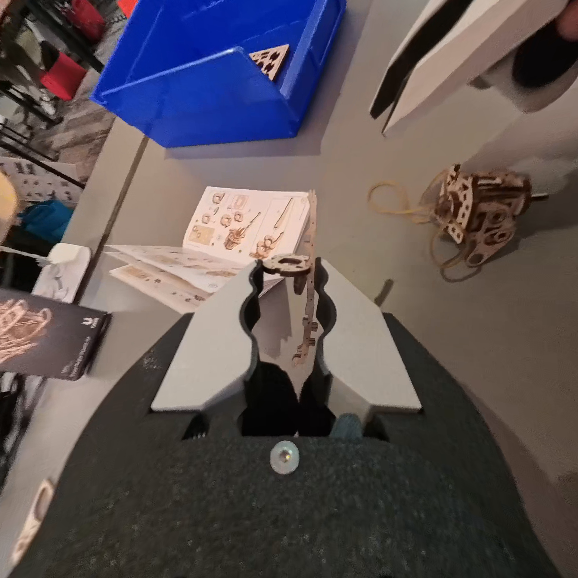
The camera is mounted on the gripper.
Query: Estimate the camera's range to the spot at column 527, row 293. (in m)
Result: 0.154m
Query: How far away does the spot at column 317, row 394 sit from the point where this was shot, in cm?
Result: 19.2cm
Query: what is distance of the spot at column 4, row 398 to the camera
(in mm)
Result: 395mm
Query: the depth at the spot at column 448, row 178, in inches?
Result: 6.5in
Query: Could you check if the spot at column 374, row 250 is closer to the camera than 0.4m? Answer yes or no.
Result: Yes
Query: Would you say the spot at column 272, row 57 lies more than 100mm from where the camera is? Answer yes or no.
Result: Yes
